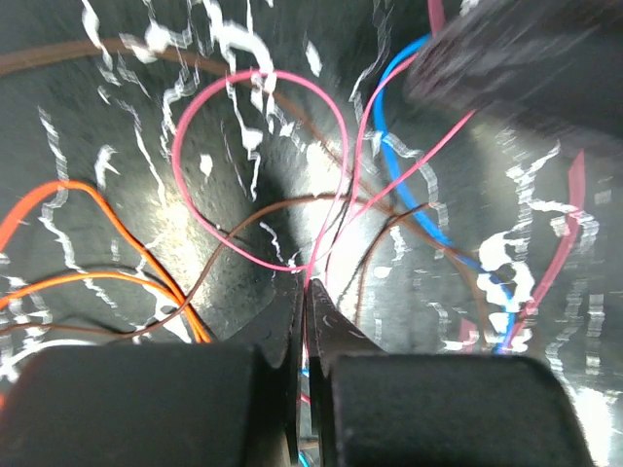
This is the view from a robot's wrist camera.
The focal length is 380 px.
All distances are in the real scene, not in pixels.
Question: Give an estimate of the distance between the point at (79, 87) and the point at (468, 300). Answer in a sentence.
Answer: The real-world distance between the point at (79, 87) and the point at (468, 300) is approximately 19.1 cm.

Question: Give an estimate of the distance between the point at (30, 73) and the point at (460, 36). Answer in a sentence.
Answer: The real-world distance between the point at (30, 73) and the point at (460, 36) is approximately 14.6 cm.

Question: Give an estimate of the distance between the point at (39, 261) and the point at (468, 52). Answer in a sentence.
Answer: The real-world distance between the point at (39, 261) and the point at (468, 52) is approximately 17.1 cm.

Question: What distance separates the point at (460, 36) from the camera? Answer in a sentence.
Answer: From where the picture was taken, the point at (460, 36) is about 8.8 cm away.

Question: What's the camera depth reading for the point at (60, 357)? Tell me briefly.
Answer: The depth of the point at (60, 357) is 3.4 cm.

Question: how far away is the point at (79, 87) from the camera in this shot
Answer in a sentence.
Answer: From where the picture was taken, the point at (79, 87) is about 14.0 cm away.

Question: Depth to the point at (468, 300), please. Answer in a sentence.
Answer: The z-distance from the camera to the point at (468, 300) is 18.6 cm.

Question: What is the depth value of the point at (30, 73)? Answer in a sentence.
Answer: The image puts the point at (30, 73) at a depth of 13.7 cm.

